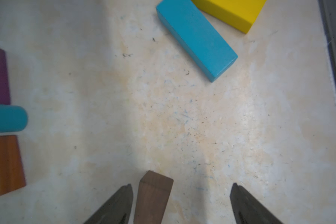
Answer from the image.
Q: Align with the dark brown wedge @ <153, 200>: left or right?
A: Left
